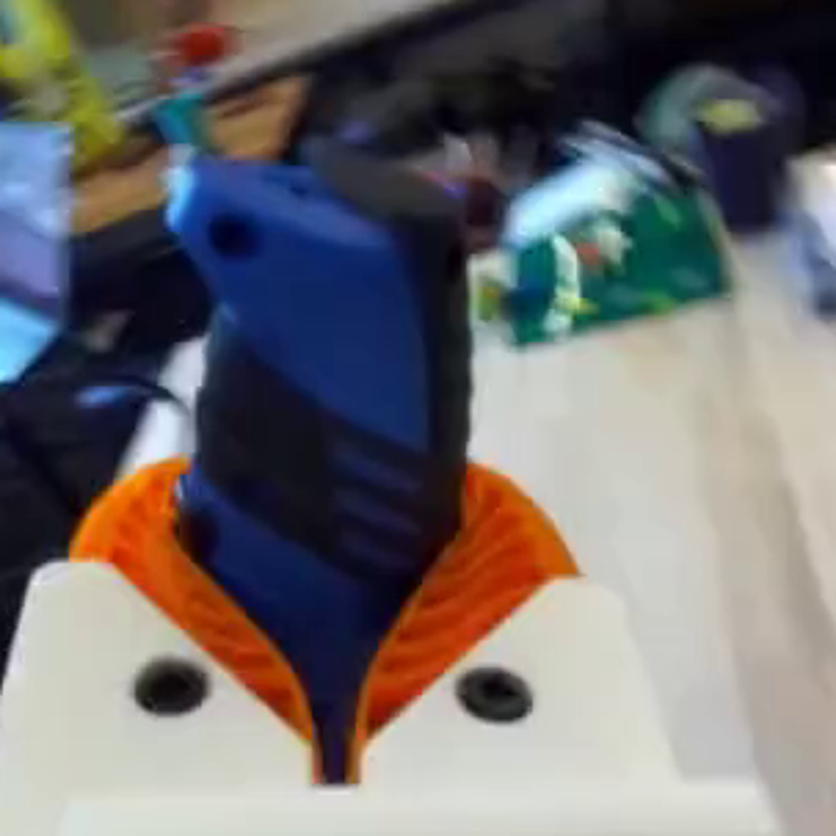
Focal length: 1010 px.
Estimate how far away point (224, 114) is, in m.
1.920
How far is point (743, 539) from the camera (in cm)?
53.5
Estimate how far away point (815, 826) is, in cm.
41.4
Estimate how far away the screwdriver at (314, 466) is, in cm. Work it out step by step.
True size: about 3.9 cm
Edge pixels: (193, 470), (466, 462)
Apparent size = sqrt((466 - 193)^2 + (470 - 462)^2) = 273 px
Depth = focal length * true size / apparent size = 1010 * 3.9 / 273 = 14.4 cm
